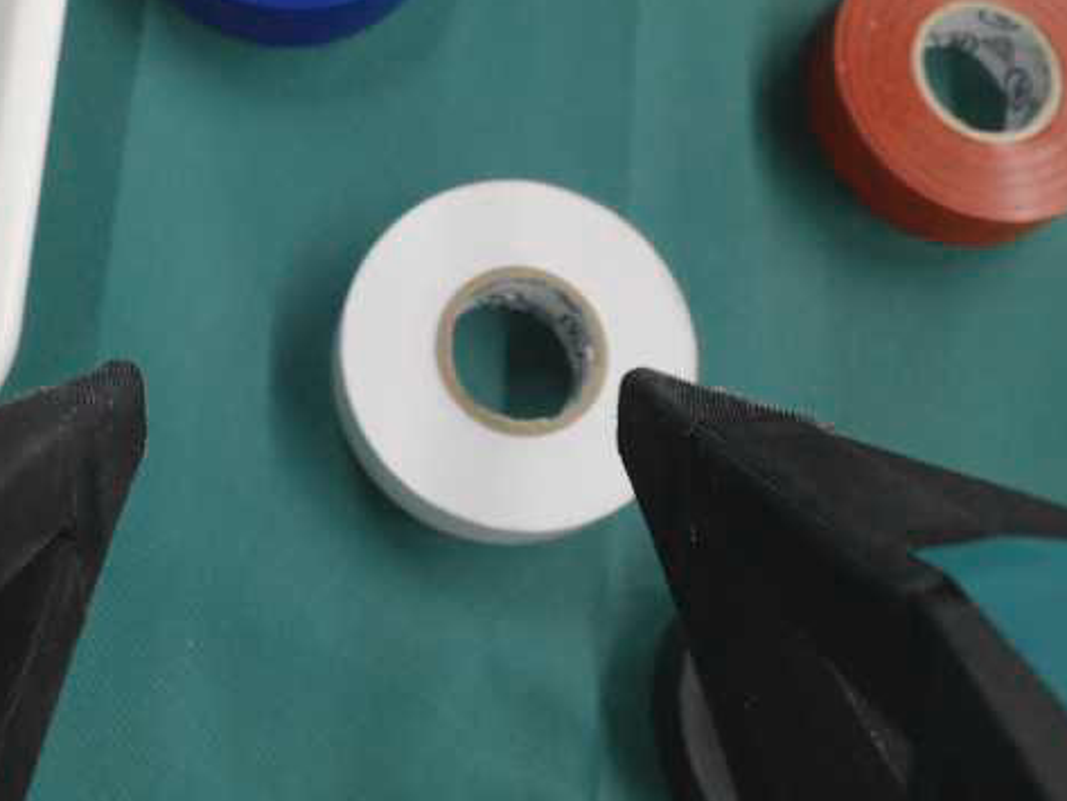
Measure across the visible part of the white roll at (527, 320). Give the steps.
Actual span ≈ 7.7 cm
Edges: (424, 520), (589, 201)
Span in the image = sqrt((589 - 424)^2 + (520 - 201)^2) = 359 px
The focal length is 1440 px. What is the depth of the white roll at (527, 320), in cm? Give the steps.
Depth = focal length * actual span / span in the image = 1440 * 7.7 / 359 = 30.9 cm
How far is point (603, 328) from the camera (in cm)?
30.1
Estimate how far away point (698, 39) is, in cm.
34.3
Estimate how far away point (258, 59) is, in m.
0.33
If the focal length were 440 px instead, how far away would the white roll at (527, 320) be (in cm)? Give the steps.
Depth = focal length * actual span / span in the image = 440 * 7.7 / 359 = 9.4 cm
